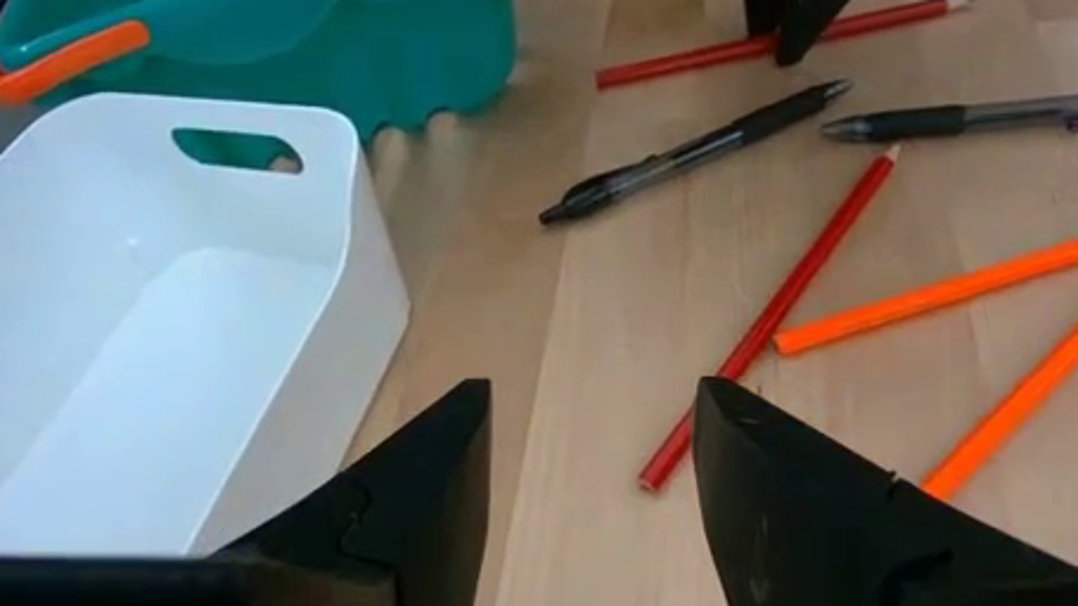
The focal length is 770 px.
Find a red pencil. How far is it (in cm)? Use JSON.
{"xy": [655, 474], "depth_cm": 23.5}
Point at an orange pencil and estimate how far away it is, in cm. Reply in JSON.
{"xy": [1012, 413], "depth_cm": 22.7}
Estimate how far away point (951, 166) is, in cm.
29.1
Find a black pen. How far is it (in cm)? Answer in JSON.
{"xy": [607, 188], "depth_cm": 31.1}
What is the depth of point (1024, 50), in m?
0.32
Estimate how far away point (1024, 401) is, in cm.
22.8
